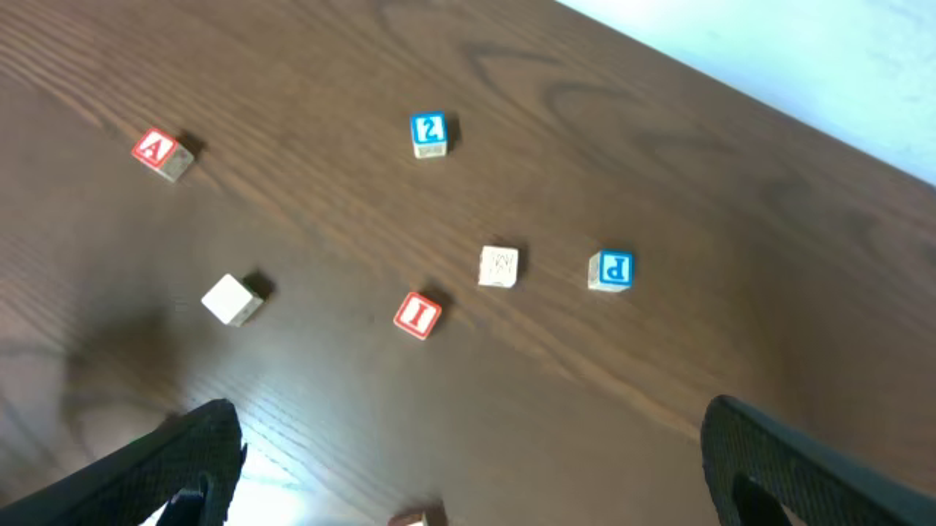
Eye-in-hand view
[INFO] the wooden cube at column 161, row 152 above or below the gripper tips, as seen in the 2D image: above
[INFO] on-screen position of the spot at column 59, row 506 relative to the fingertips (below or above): below
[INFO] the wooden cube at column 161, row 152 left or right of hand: left
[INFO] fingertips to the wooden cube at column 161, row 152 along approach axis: 33.8 cm
